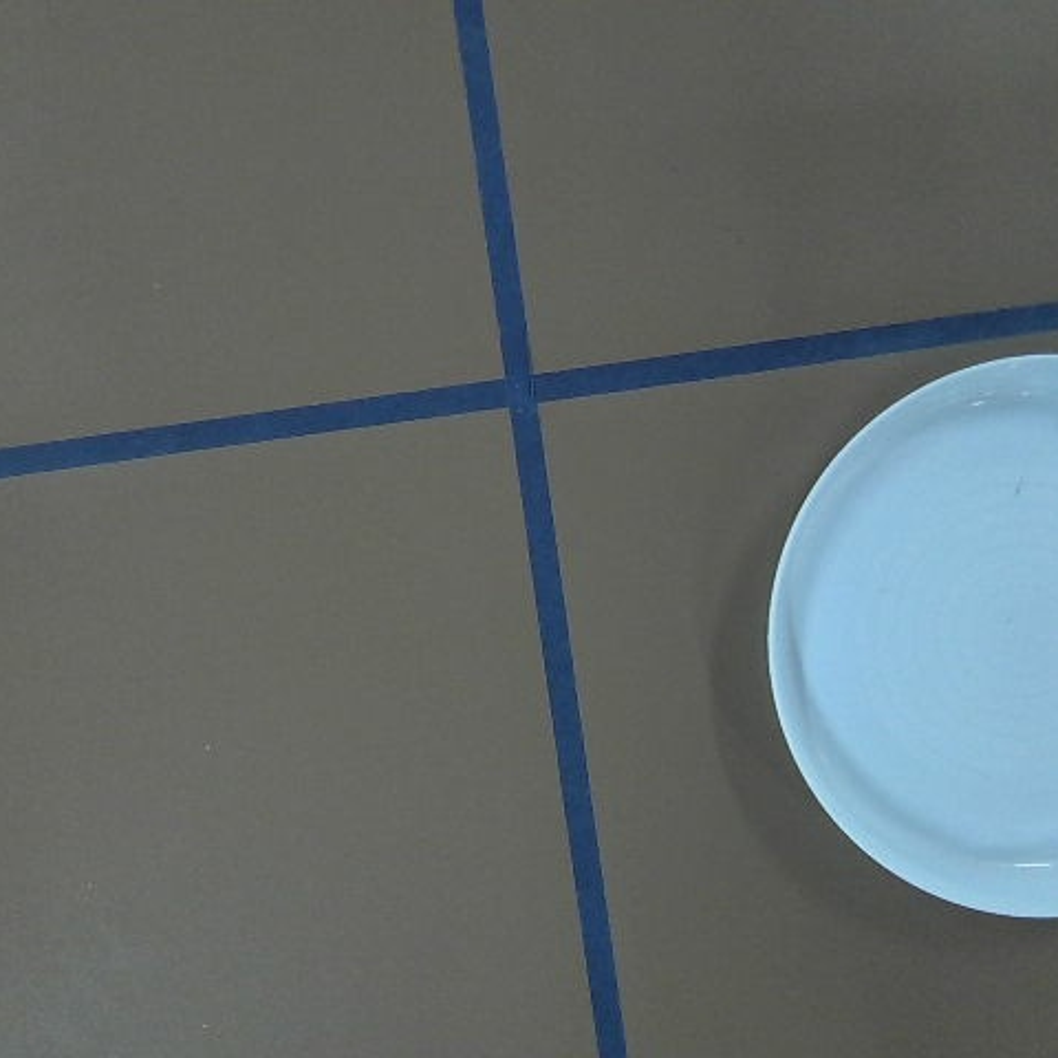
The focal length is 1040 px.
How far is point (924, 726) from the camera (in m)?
0.37
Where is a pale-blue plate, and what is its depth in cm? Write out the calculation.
Position in the image: (981, 605)
Opposite edges: (979, 366), (979, 909)
Span in pixels = 909 - 366 = 543 px
Physical span ≈ 19.0 cm
Depth = focal length · physical span / span in pixels = 1040 · 19.0 / 543 = 36.4 cm
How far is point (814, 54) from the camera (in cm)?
36.8
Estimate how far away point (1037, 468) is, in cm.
36.3
